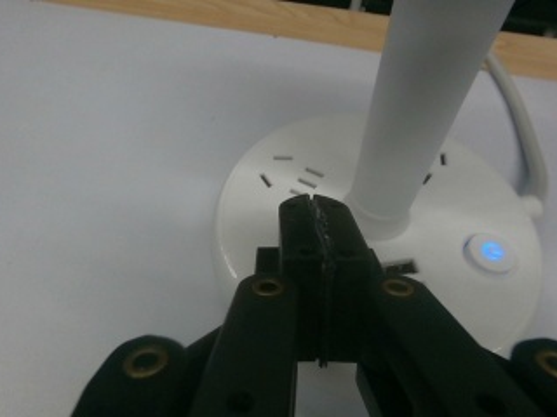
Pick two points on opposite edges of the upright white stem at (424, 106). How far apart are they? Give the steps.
True span ≈ 2.1 cm
Opposite edges: (377, 83), (453, 120)
Span in pixels = √((453 - 377)² + (120 - 83)²) = 85 px
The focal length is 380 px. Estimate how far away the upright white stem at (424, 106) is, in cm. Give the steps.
Distance = focal length · true span / span in pixels = 380 · 2.1 / 85 = 9.4 cm
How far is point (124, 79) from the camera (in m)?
0.24
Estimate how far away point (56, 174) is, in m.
0.19
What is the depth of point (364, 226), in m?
0.13
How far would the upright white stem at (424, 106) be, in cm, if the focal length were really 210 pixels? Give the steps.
Distance = focal length · true span / span in pixels = 210 · 2.1 / 85 = 5.2 cm
